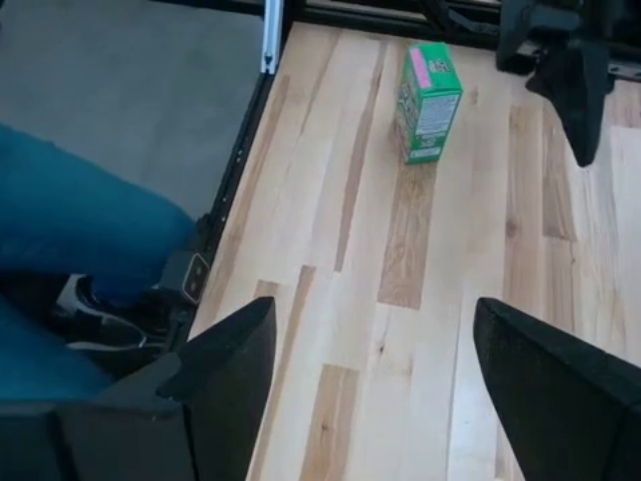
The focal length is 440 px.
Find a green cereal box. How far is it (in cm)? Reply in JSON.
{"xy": [429, 88], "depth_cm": 43.5}
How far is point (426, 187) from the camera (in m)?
0.531
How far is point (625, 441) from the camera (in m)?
0.058
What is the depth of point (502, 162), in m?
0.549
